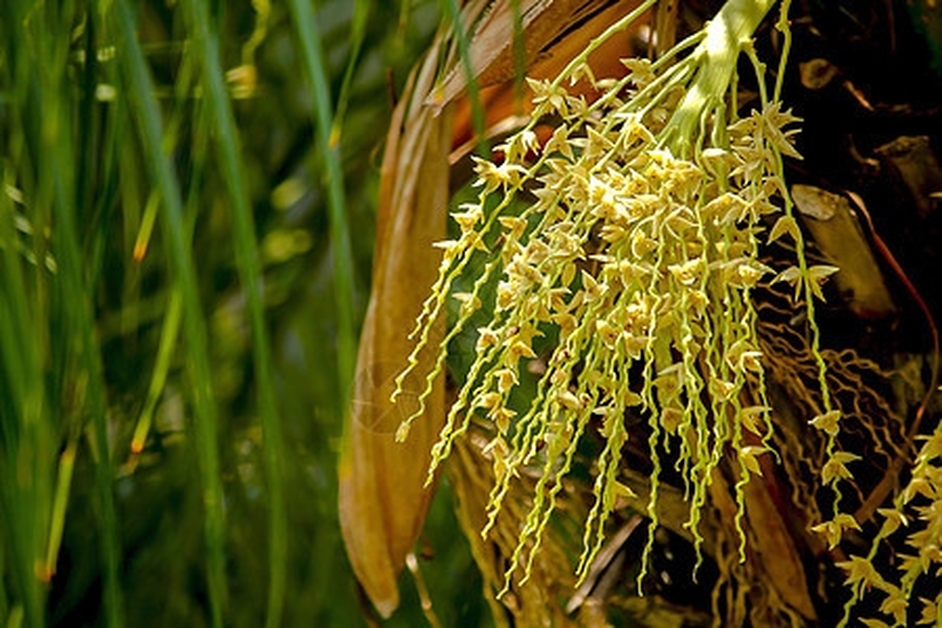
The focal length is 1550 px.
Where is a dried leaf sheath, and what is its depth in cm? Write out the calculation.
Location: (386, 352)
Edge pixels: (377, 608), (432, 51)
Size in pixels = √((432 − 377)² + (608 − 51)²) = 560 px
Physical size ≈ 18.0 cm
Depth = focal length × physical size / size in pixels = 1550 × 18.0 / 560 = 49.8 cm
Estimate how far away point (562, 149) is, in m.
0.43
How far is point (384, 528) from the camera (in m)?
0.50
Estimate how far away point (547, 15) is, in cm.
47.4
